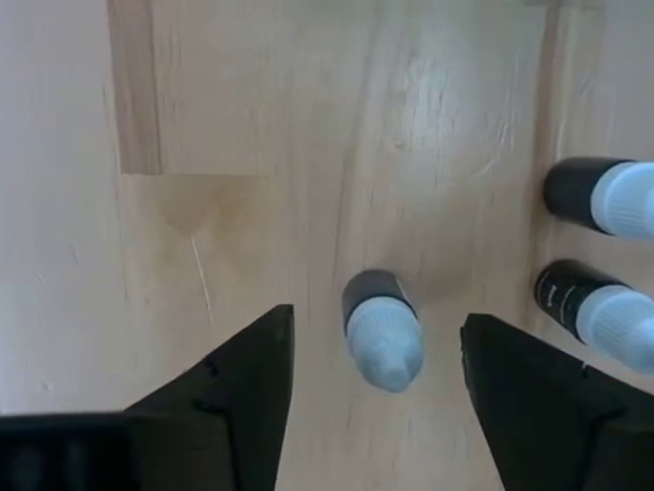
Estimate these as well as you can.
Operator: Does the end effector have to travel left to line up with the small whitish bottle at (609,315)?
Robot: No
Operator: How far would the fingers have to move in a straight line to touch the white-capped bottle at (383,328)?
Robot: Approximately 1.3 cm
